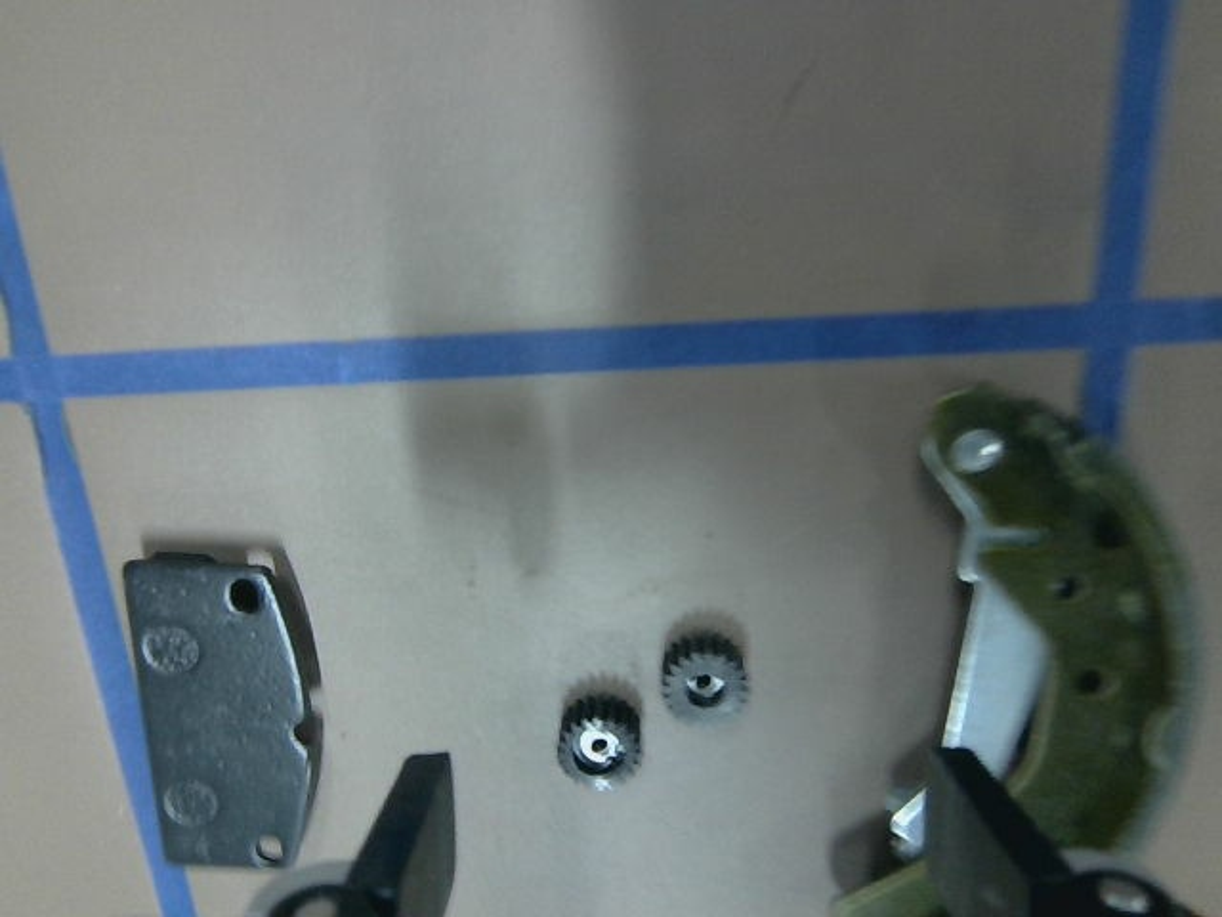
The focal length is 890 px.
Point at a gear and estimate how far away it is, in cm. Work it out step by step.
Location: (707, 688)
Edges: (705, 633), (705, 721)
Size in pixels = 721 - 633 = 88 px
Physical size ≈ 2.2 cm
Distance from the camera = focal length · physical size / size in pixels = 890 · 2.2 / 88 = 22.3 cm
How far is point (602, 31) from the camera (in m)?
0.178
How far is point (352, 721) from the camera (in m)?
0.232
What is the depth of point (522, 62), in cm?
18.1
